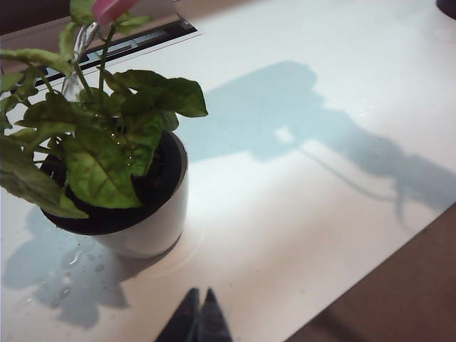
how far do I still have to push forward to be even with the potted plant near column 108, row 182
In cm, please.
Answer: 11.0cm
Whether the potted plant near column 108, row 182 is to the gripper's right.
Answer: nope
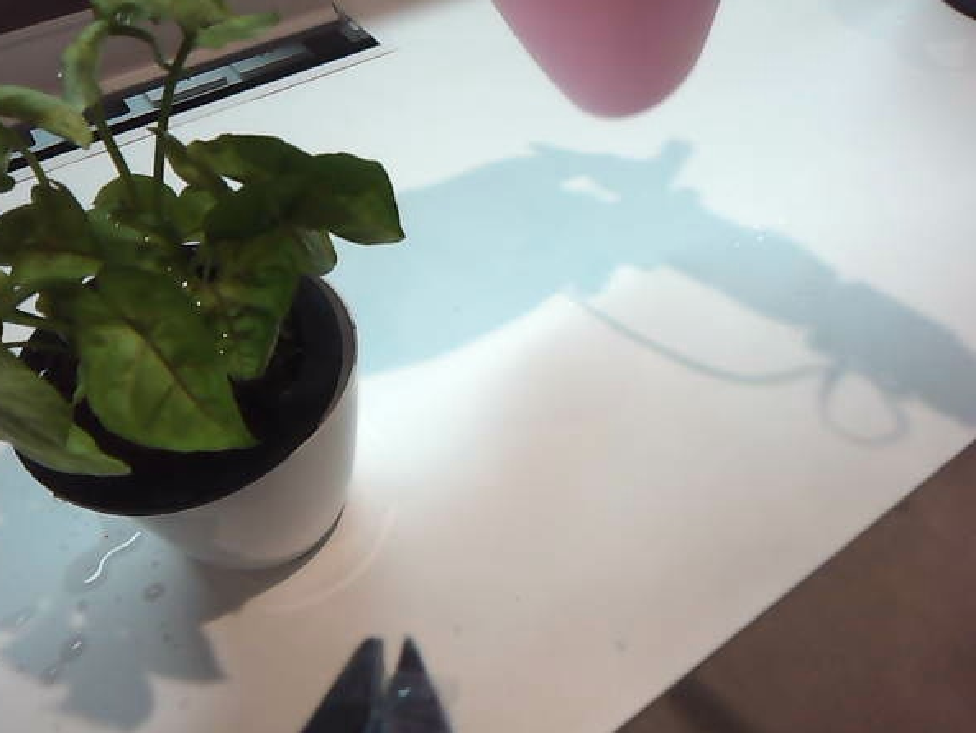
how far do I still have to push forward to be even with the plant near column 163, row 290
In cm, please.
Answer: 13.2cm
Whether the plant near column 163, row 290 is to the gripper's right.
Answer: nope
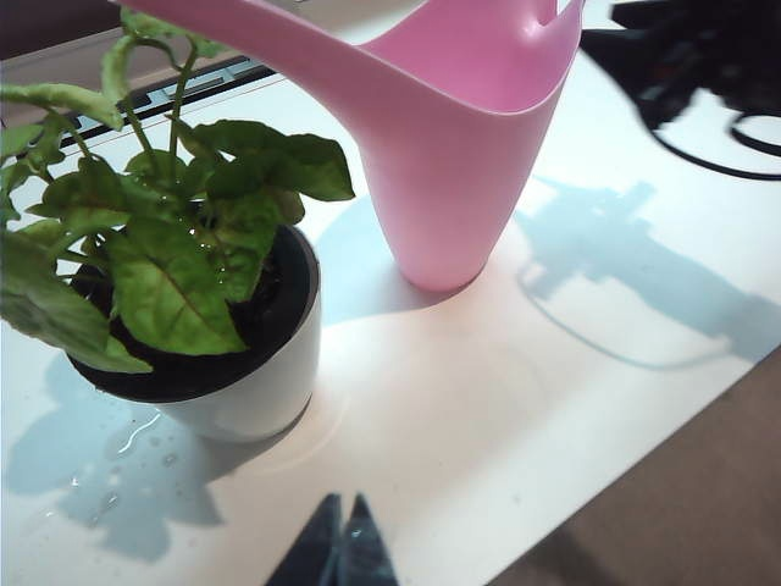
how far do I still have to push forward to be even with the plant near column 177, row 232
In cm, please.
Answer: 13.3cm
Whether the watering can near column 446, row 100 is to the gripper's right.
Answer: yep
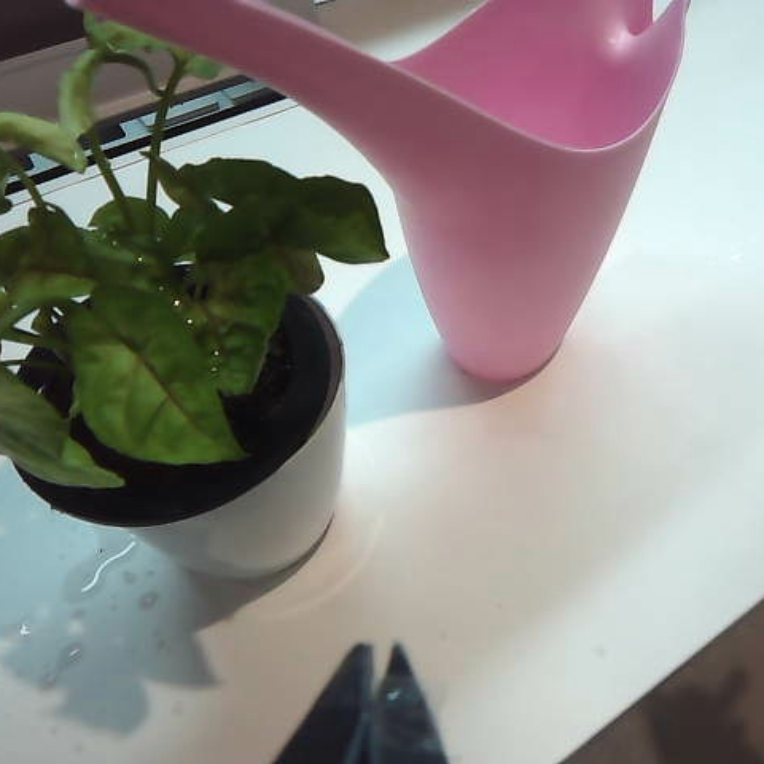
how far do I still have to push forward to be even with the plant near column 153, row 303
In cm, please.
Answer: 13.4cm
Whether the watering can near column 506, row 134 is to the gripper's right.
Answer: yep
